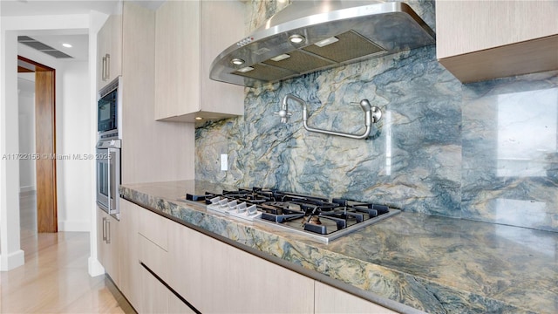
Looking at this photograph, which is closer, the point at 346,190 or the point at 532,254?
the point at 532,254

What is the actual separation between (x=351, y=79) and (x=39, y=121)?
14.8ft

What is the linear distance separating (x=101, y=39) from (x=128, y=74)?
0.72m

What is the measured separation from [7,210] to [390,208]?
355cm

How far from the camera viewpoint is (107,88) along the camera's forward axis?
93.7 inches

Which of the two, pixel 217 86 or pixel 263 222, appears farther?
pixel 217 86

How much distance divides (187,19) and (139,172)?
1.11 meters

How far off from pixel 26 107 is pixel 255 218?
365 inches

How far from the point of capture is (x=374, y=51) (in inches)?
50.3

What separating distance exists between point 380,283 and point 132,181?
1978 millimetres

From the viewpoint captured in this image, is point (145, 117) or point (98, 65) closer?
point (145, 117)

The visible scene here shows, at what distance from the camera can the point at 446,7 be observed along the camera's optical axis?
0.81 meters

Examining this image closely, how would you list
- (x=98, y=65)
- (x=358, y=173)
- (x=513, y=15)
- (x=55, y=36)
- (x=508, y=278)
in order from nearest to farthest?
(x=508, y=278)
(x=513, y=15)
(x=358, y=173)
(x=98, y=65)
(x=55, y=36)

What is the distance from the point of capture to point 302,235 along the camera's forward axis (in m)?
0.87

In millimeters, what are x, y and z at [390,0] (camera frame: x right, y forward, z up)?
(476, 1284, 670)

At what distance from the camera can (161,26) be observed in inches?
85.6

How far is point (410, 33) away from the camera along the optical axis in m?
1.09

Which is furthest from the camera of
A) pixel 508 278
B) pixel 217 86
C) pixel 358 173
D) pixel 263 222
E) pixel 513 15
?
pixel 217 86

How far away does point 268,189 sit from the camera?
1.83 meters

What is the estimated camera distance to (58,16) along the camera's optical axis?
2861 millimetres

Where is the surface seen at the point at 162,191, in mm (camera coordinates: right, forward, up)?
(-695, 1791, -206)

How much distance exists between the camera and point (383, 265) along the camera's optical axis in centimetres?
65

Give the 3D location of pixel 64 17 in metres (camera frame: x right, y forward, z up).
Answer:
(-2.04, 2.86, 1.33)
